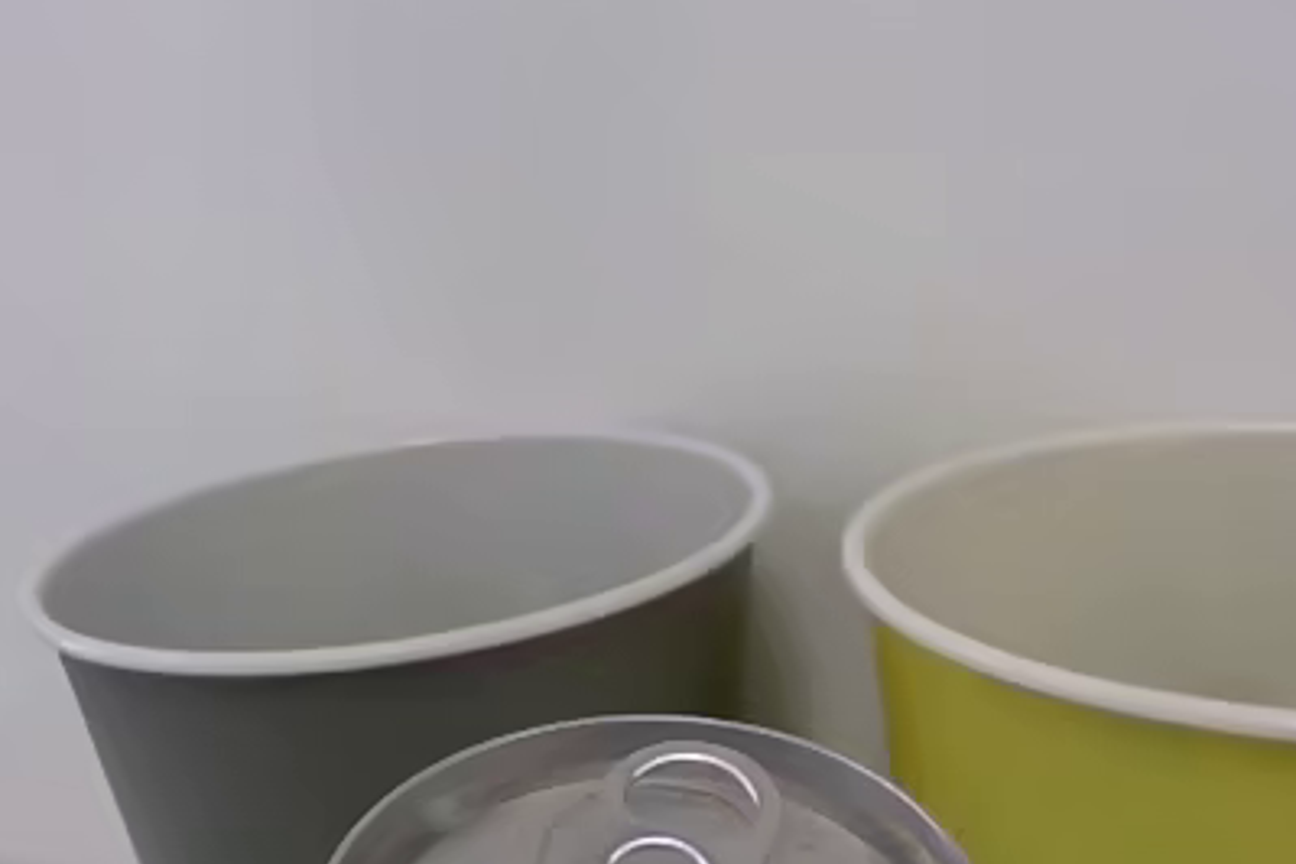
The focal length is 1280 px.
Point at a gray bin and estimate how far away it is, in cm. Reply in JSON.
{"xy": [235, 686], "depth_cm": 28.3}
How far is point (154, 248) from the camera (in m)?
0.469
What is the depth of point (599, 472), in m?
0.412
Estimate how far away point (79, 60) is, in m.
0.452
